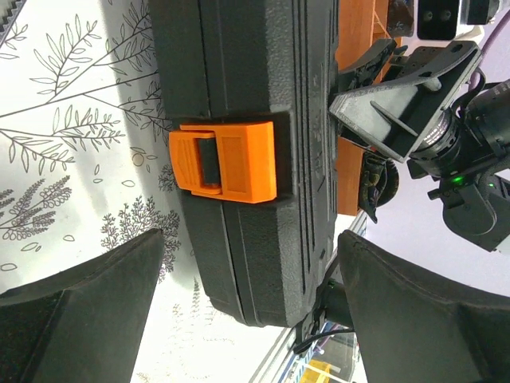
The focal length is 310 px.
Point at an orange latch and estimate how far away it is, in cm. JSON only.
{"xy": [220, 161], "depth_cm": 14.0}
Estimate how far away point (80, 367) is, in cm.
7.8
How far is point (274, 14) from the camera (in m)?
0.118
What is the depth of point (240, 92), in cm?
12.8
